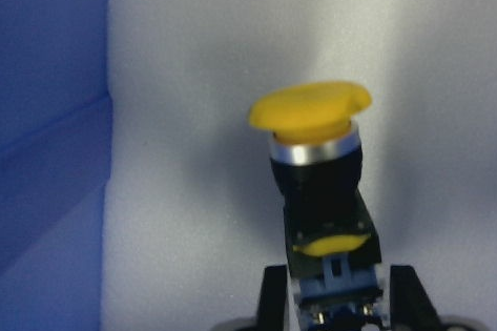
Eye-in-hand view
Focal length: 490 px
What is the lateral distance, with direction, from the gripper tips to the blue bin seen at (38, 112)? 8.3cm left.
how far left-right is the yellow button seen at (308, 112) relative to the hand 1.0cm left.
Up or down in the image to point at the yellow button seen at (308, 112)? Up.
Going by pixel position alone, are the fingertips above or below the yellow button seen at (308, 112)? Below.
